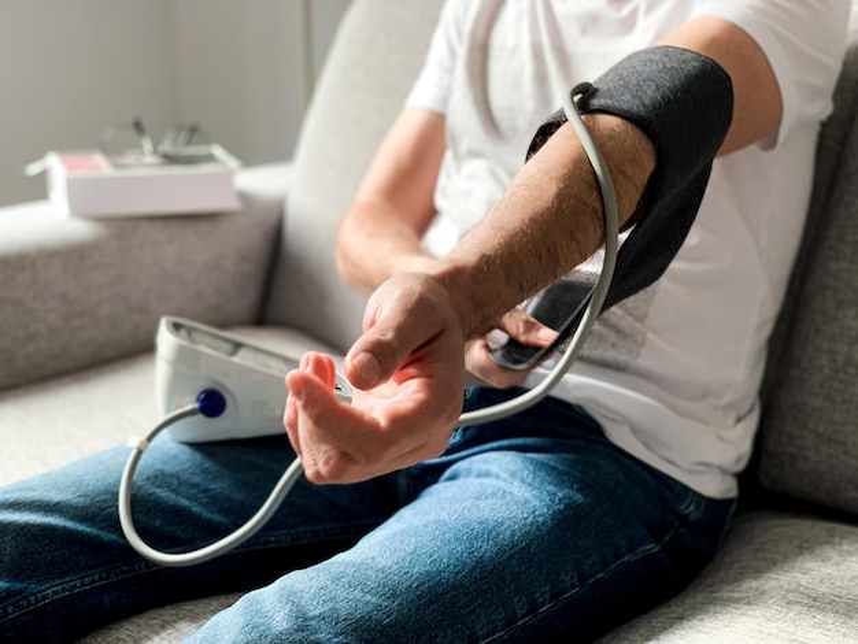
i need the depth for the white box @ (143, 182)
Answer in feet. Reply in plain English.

Estimated at 6 feet.

